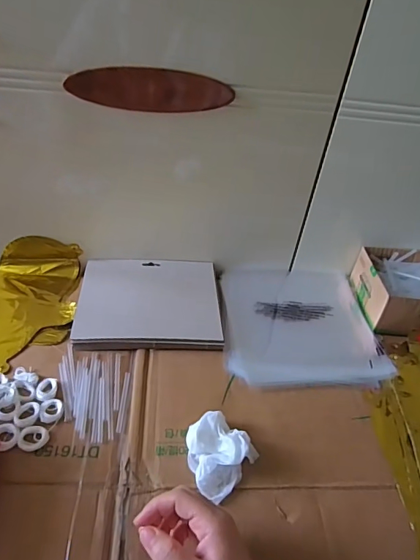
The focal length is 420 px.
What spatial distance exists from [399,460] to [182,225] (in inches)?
18.23

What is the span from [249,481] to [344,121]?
0.519m

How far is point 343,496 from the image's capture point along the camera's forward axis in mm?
436

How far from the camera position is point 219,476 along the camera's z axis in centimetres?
42.8

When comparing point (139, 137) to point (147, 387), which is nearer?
point (147, 387)

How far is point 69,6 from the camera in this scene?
1.043 meters

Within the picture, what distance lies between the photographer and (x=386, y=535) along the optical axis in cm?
41.3

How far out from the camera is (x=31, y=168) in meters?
0.610

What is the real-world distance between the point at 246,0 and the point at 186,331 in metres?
0.897

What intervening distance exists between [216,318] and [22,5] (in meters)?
0.919

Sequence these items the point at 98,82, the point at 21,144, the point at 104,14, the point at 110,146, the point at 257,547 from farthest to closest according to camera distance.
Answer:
the point at 104,14 > the point at 110,146 > the point at 21,144 > the point at 98,82 > the point at 257,547

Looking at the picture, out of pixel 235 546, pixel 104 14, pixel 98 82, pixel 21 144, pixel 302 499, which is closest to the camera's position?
pixel 235 546

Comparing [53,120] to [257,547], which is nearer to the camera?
[257,547]

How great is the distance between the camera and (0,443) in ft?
1.419

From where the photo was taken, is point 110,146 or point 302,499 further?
point 110,146

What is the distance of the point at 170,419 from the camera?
0.480 m

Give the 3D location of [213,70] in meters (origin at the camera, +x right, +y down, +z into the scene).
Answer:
(0.009, -0.576, 1.165)

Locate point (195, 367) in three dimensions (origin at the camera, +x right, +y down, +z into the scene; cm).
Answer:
(-1.9, 11.1, 54.0)

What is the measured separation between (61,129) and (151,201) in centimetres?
17.3

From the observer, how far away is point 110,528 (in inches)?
15.40

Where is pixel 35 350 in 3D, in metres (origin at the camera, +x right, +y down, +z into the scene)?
(-0.220, 0.089, 0.533)

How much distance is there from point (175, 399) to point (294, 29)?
3.172 ft

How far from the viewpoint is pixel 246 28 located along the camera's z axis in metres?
1.086
